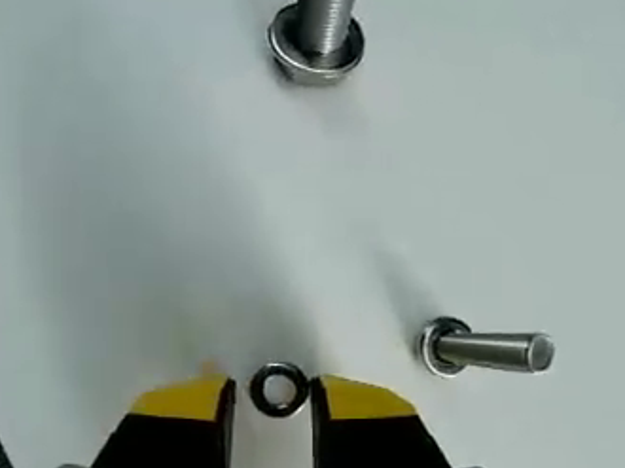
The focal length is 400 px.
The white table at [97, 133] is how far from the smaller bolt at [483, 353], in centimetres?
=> 15.7cm.
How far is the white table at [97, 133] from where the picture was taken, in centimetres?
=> 14.0cm.
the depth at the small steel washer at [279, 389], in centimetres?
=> 13.0cm.
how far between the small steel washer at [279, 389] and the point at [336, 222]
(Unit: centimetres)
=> 6.2cm.
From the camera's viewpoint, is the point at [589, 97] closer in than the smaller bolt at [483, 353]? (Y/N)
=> N.
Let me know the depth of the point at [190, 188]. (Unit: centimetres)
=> 14.0cm.
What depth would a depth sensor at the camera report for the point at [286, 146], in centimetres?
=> 14.8cm.
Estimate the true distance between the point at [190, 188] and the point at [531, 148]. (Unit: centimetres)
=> 15.0cm.
